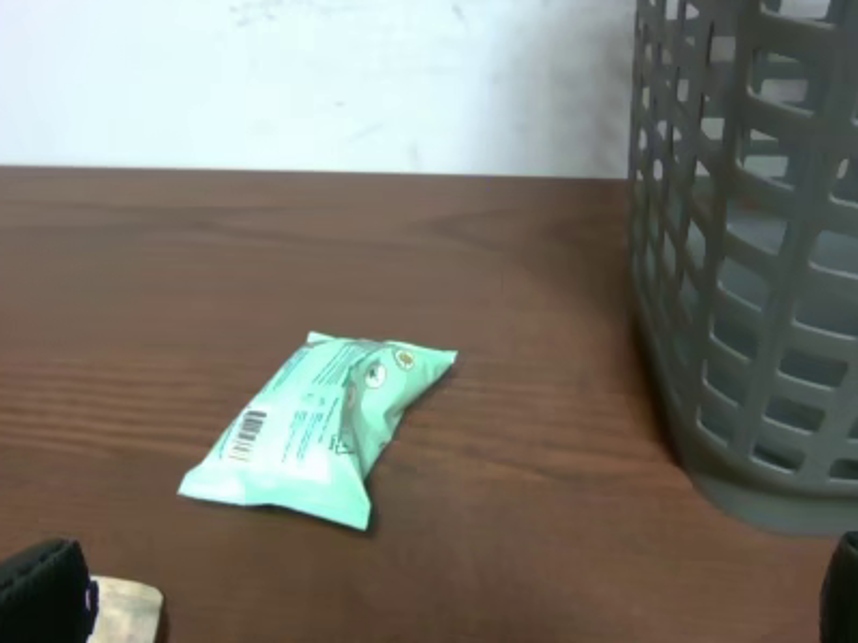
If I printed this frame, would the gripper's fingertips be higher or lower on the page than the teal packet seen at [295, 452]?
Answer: lower
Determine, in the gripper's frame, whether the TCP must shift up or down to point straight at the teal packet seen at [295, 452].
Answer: down
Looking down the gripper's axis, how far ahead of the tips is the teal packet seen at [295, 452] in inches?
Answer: 6.7
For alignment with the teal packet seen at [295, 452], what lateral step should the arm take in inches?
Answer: left by 2.0
